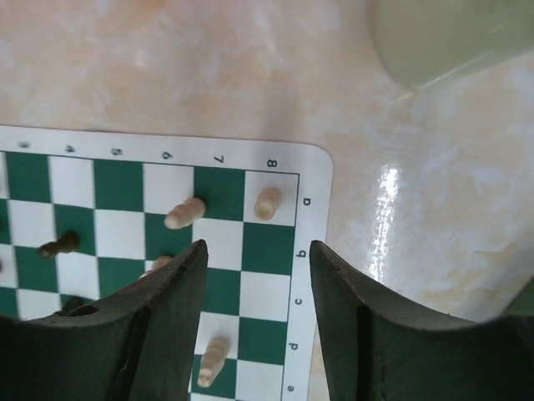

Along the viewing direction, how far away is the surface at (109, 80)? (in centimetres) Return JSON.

{"answer_cm": 22.4}

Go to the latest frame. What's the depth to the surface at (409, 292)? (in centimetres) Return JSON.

{"answer_cm": 23.0}

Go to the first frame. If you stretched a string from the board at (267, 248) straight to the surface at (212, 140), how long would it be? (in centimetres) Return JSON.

{"answer_cm": 8.4}

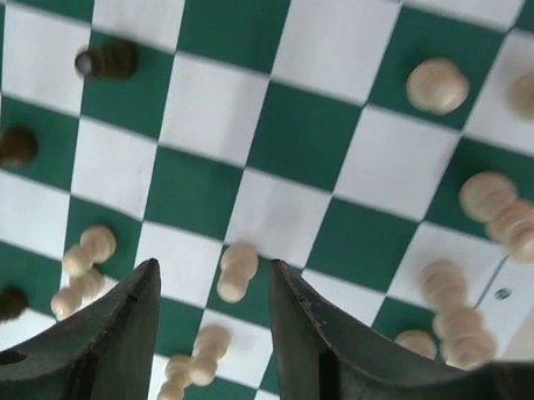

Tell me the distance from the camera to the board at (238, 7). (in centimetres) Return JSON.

{"answer_cm": 16.6}

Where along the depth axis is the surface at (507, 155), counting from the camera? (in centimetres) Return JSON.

{"answer_cm": 17.6}

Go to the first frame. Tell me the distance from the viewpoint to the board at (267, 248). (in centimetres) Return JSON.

{"answer_cm": 23.3}

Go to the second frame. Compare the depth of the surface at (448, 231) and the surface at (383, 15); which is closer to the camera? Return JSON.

{"answer": "surface at (383, 15)"}

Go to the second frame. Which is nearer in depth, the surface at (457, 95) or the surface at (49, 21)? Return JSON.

{"answer": "surface at (457, 95)"}

